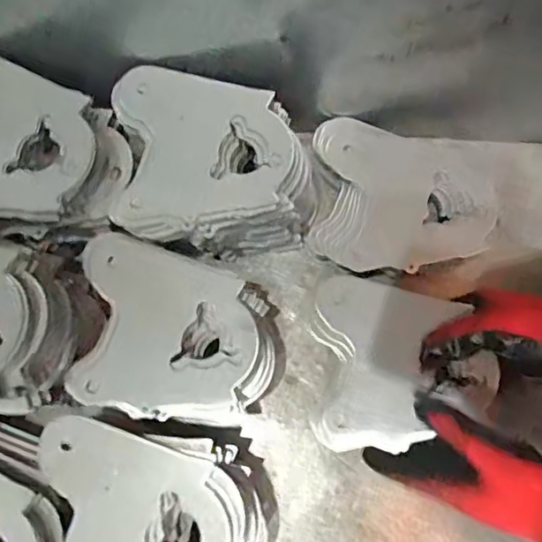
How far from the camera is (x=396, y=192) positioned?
508 mm

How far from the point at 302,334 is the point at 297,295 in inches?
1.47

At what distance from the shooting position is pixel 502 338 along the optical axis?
0.42 m

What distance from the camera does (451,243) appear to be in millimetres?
490

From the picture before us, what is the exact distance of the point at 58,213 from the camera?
431mm

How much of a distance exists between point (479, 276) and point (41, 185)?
38.9 cm

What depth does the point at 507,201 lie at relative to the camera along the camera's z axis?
53.9 centimetres

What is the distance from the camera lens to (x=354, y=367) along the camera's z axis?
46.6 centimetres

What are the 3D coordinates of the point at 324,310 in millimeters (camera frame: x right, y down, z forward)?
(46, 34, 486)

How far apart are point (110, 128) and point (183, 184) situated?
0.10 m

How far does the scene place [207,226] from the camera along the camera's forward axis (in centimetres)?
44.4

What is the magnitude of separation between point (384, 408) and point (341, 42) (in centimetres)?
28.6

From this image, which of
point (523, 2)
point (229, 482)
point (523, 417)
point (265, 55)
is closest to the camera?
point (523, 2)

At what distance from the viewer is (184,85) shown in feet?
1.52

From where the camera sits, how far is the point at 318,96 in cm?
50.7

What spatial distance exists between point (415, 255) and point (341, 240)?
65 mm

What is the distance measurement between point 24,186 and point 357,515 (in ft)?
1.25

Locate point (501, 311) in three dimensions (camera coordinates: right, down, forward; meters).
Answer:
(0.175, 0.030, 0.431)

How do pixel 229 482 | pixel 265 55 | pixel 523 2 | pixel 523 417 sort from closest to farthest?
pixel 523 2
pixel 229 482
pixel 265 55
pixel 523 417

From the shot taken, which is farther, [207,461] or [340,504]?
[340,504]

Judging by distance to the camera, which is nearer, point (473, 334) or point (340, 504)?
point (473, 334)

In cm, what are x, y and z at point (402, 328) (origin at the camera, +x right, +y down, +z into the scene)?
(10.8, 4.7, 46.4)

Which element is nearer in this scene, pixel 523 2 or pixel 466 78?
pixel 523 2
